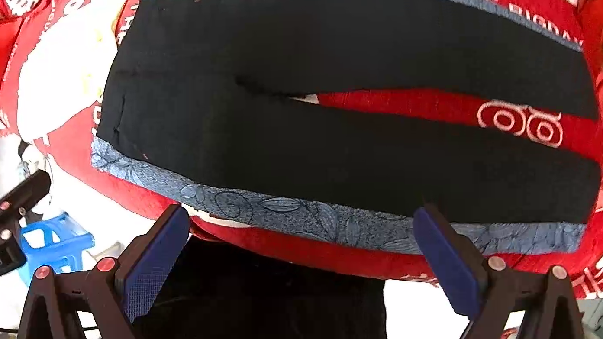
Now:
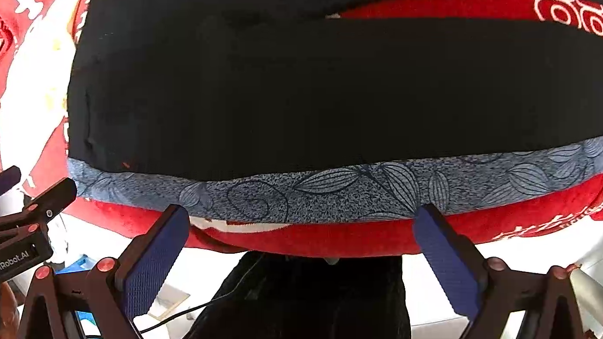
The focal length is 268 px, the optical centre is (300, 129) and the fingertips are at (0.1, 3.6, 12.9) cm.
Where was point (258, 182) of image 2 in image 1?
[237, 193]
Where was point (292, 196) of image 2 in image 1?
[256, 208]
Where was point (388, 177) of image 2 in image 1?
[319, 212]
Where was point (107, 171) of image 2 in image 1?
[128, 156]
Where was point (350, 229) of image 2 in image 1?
[291, 240]
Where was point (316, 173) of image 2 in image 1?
[274, 197]
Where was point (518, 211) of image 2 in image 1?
[420, 262]
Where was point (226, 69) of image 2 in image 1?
[231, 113]
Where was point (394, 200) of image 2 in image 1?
[321, 228]
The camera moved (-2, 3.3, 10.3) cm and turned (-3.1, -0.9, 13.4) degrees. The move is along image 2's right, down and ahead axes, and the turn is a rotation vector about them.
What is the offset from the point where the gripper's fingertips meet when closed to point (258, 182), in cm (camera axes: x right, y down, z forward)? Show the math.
Match in image 1: (237, 193)
Lens distortion: small
Without the rotation = (237, 193) rotated by (3.1, 0.9, -13.4) degrees = (257, 190)
Parallax in y = 190 − 182 = 8 px, too small to triangulate
Depth by eye ≈ 20.0 cm
Right of the camera ≈ -3.3 cm
Down from the camera ≈ 4.0 cm
Offset = (right, down, depth) − fingertips = (-3.3, 4.0, 20.0) − (0.1, 3.6, 12.9) = (-3.4, 0.4, 7.1) cm
Would closing now pinch that exact spot? no
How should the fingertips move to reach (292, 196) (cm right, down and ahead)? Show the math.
Match in image 1: (256, 208)
Lens distortion: too large to triangulate
Depth by eye ≈ 20.0 cm
Right of the camera = (x − centre x) × depth / focal length = (292 − 300) × 20.0 / 268 = -0.6 cm
Down from the camera = (y − centre y) × depth / focal length = (196 − 129) × 20.0 / 268 = 5.0 cm
Offset = (right, down, depth) − fingertips = (-0.6, 5.0, 20.0) − (0.1, 3.6, 12.9) = (-0.7, 1.4, 7.1) cm
Would closing now pinch that exact spot? no
